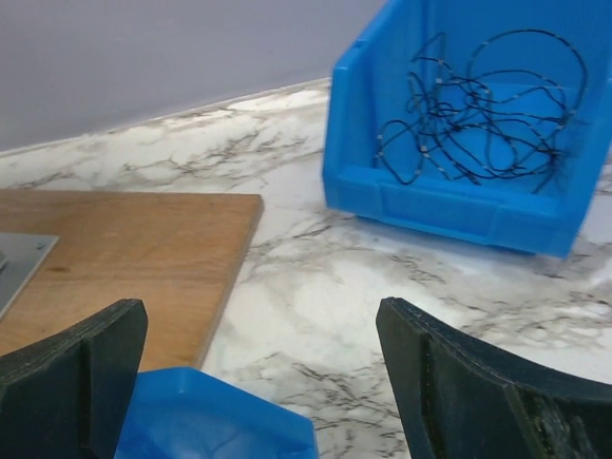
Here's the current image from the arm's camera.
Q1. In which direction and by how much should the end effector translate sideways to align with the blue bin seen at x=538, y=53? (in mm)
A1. Right 236mm.

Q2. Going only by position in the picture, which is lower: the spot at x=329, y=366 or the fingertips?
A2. The spot at x=329, y=366.

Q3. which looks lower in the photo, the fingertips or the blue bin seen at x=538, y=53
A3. The fingertips.

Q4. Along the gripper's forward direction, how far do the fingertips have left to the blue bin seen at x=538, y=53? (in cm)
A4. 28cm.

